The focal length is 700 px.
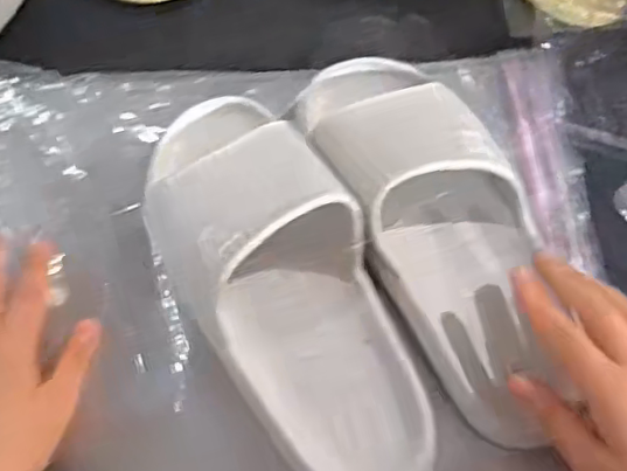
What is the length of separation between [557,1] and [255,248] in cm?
30.0

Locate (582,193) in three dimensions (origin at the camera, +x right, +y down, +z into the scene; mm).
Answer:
(175, -26, 469)

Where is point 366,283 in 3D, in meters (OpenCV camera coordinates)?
(0.031, 0.030, 0.422)

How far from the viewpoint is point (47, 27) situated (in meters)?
0.514

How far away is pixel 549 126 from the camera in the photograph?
19.37 inches

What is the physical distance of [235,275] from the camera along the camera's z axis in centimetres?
38.7

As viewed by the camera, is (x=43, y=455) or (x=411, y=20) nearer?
(x=43, y=455)

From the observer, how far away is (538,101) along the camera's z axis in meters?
0.498

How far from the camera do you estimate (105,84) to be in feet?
1.565

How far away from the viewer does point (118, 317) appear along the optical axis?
0.435 metres

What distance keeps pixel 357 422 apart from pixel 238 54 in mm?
288

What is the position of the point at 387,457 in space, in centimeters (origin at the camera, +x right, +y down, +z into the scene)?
(4.2, 12.7, 39.3)

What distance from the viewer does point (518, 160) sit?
1.587 ft

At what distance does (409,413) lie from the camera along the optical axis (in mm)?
401

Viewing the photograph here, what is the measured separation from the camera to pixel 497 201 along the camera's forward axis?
460 millimetres

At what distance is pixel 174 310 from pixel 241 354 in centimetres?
6.3

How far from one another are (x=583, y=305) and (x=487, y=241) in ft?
0.251

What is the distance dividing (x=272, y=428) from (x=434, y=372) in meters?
0.103

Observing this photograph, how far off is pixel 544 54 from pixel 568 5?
42 mm
